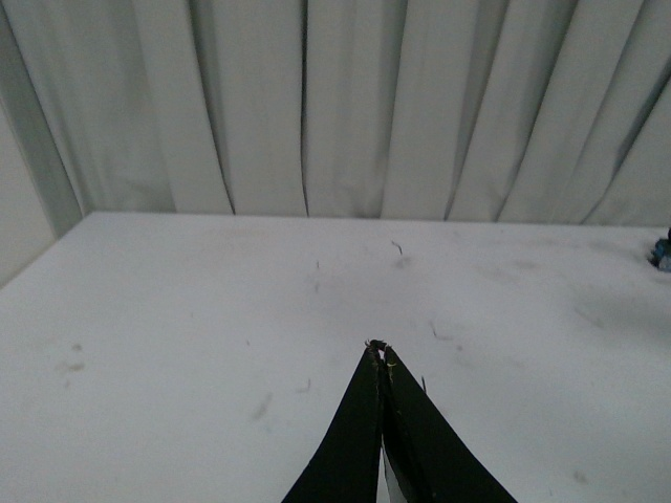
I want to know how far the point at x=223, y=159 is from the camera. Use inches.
25 inches.

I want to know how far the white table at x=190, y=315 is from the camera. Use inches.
19 inches.

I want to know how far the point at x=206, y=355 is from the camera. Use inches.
17 inches.

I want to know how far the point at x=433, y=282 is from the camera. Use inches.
22 inches.

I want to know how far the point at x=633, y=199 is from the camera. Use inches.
26 inches.

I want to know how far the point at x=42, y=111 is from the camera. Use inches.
23 inches.

